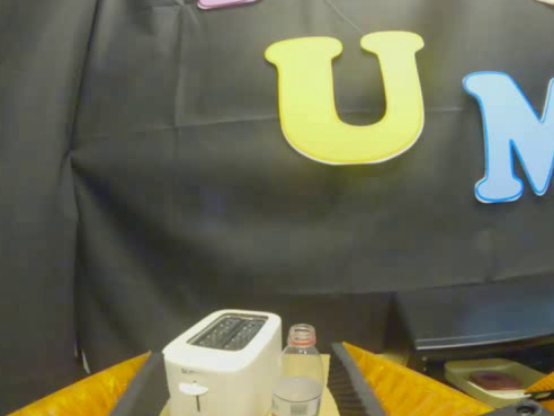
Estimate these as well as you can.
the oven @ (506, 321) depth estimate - 0.402 m.
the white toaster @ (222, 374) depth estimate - 0.404 m.
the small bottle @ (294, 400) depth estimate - 0.393 m.
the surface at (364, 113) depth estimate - 0.740 m.
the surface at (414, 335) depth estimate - 0.412 m.
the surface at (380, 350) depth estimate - 0.708 m.
